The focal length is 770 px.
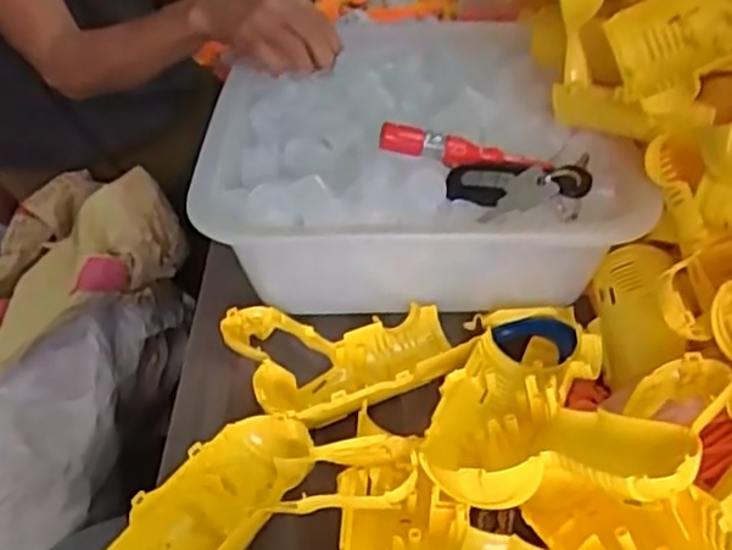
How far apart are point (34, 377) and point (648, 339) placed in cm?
57.1

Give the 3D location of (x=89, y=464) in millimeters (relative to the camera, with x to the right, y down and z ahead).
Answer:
(-271, 185, 759)

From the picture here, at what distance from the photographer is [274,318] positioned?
509 millimetres

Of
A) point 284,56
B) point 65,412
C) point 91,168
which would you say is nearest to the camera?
point 284,56

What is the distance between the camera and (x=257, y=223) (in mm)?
459

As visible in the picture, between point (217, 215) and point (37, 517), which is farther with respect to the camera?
point (37, 517)

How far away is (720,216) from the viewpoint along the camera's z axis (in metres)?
0.445

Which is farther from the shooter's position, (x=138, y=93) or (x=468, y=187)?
(x=138, y=93)

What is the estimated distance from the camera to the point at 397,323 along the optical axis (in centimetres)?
51.5

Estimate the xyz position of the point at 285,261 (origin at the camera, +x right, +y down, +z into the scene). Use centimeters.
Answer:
(-4.9, -0.8, 46.8)

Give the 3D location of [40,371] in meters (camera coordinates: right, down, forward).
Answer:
(-0.317, 0.094, 0.757)

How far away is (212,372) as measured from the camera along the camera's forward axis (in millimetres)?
514

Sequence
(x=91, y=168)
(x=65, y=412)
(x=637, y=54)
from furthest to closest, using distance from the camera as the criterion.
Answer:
(x=91, y=168) > (x=65, y=412) > (x=637, y=54)

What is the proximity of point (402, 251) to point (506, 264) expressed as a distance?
0.226 feet

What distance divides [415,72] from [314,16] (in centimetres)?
9.6

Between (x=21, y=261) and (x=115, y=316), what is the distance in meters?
0.163

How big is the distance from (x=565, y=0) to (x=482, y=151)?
11.0cm

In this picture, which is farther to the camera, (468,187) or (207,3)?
(207,3)

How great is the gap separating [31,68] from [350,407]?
0.561 meters

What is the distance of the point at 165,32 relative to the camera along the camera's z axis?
712mm

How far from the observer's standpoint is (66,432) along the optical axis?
0.753m

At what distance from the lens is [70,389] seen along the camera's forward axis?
758mm

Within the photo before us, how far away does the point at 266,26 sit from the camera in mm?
633
